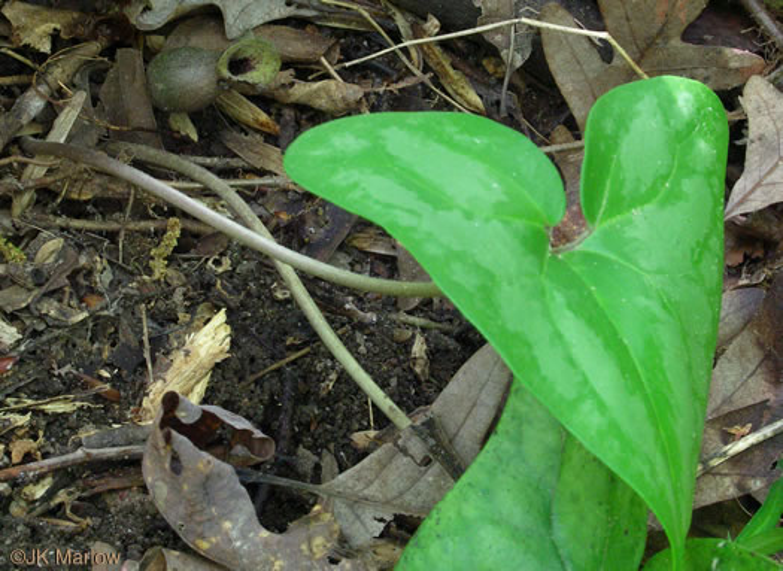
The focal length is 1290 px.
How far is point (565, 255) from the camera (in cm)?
21.9
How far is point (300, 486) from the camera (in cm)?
25.5
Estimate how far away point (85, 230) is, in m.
0.279
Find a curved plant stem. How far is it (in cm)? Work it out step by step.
Location: (228, 224)
Edges: (26, 137), (434, 295)
Size in the image = sqrt((434 - 26)^2 + (295 - 137)^2) = 438 px
Actual size: about 8.5 cm
Distance = focal length * actual size / size in the image = 1290 * 8.5 / 438 = 25.0 cm
